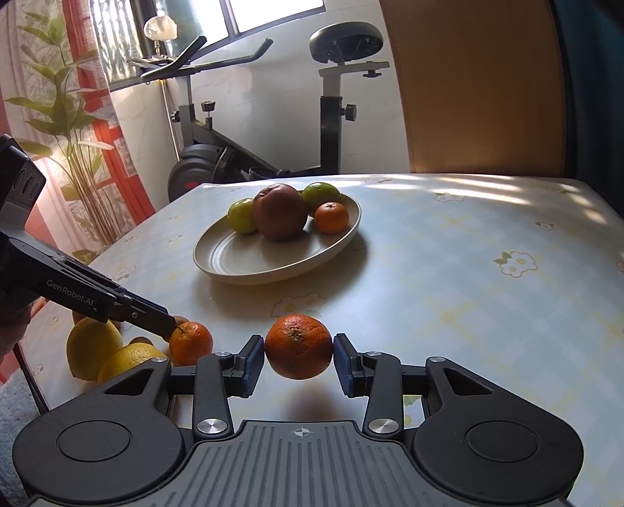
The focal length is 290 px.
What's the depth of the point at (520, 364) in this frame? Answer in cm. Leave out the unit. 14.4
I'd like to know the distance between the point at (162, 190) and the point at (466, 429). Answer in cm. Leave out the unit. 150.7
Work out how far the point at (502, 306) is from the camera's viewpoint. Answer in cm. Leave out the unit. 18.7
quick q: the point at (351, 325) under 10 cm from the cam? No
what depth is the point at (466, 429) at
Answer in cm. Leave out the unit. 4.9
